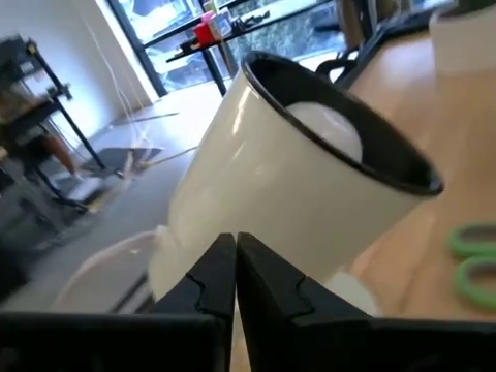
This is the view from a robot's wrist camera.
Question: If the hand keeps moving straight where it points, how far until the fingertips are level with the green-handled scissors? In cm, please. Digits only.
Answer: 11.6

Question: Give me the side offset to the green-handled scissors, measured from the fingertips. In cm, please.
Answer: 20.0 right

